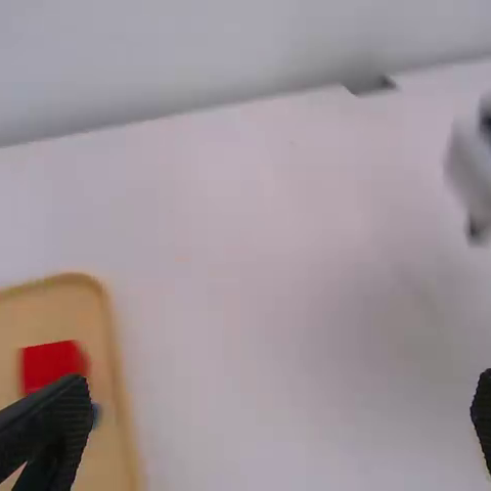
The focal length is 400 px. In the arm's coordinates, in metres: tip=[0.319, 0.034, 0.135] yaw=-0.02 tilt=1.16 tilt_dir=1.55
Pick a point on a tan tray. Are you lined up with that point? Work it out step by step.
Tan tray: pixel (115, 358)
Spot straight below the gripper: below the picture
Gap right in the picture ≈ -0.116 m
Gap up in the picture ≈ 0.085 m
Picture right, in the arm's axes = (cos(yaw), sin(yaw)) = (cos(-0.02), sin(-0.02)) = (1.000, -0.020)
Picture up, in the arm's axes = (-sin(yaw), cos(yaw)) = (0.020, 1.000)
Move = gap right · picture right + gap up · picture up = -0.116 · (1.000, -0.020) + 0.085 · (0.020, 1.000) = (-0.114, 0.087) m
New position = tip + move = (0.319, 0.034) + (-0.114, 0.087) = (0.205, 0.121) m
Length of the move = √((-0.114)² + 0.087²) = 0.143 m
Lined up (within 0.02 m)? 0.143 ≥ 0.02, so no
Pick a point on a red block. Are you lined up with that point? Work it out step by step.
Red block: pixel (51, 362)
Spot straight below the gripper: below the picture
Gap right in the picture ≈ -0.141 m
Gap up in the picture ≈ 0.068 m
Picture right, in the arm's axes = (cos(yaw), sin(yaw)) = (cos(-0.02), sin(-0.02)) = (1.000, -0.020)
Picture up, in the arm's axes = (-sin(yaw), cos(yaw)) = (0.020, 1.000)
Move = gap right · picture right + gap up · picture up = -0.141 · (1.000, -0.020) + 0.068 · (0.020, 1.000) = (-0.140, 0.071) m
New position = tip + move = (0.319, 0.034) + (-0.140, 0.071) = (0.179, 0.105) m
Length of the move = √((-0.140)² + 0.071²) = 0.157 m
Lined up (within 0.02 m)? 0.157 ≥ 0.02, so no
